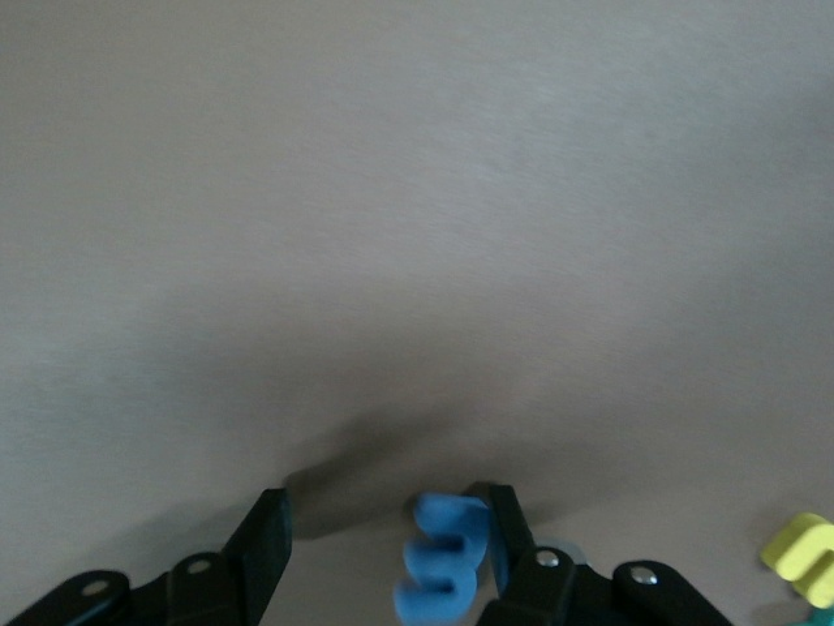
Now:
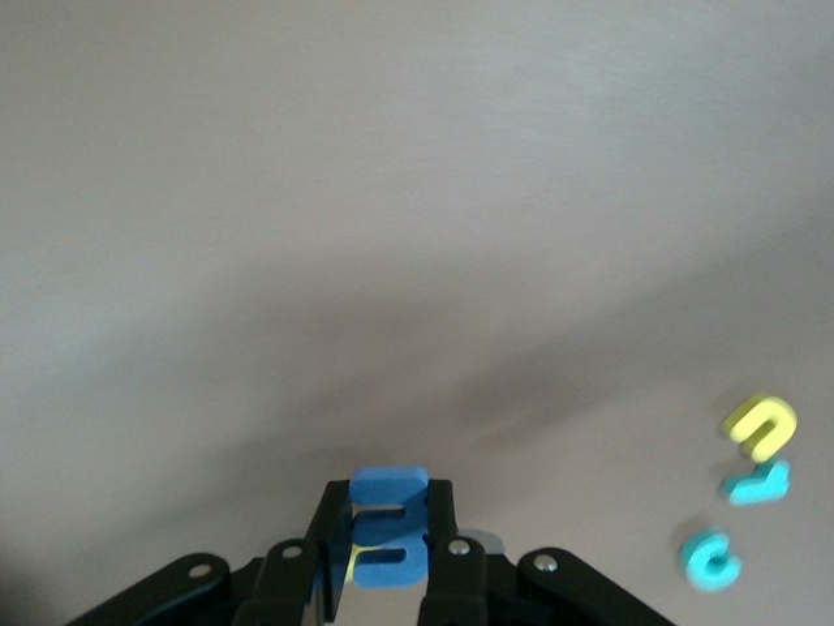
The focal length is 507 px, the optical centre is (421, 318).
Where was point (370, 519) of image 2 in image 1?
moved
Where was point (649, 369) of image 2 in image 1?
[658, 483]
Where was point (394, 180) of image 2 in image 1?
[296, 240]
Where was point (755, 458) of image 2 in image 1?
[810, 600]
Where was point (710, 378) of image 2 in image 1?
[741, 492]
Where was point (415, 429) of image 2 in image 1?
[340, 579]
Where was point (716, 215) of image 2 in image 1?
[734, 276]
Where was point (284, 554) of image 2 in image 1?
on the gripper
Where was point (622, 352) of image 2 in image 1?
[620, 462]
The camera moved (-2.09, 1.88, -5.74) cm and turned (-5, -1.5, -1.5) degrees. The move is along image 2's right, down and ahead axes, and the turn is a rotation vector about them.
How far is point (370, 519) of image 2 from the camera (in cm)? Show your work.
Match in image 1: it moved, so can't triangulate
Estimated depth ≈ 14.7 cm
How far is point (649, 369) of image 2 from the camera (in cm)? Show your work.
Match in image 1: (658, 483)
Lens distortion: small
Without the rotation = (658, 483) rotated by (5, 1.5, 1.5) degrees = (664, 443)
Shift in y = 443 - 369 = 74 px
Pixels from centre = 443 - 318 = 125 px
Depth = (focal length * move down - pixels from centre * move ahead) / shift = (507 * 1.88 - 125 * (-5.74)) / 74 = (953.16 - (-717.5)) / 74 = 1670.66 / 74 = 22.6 cm
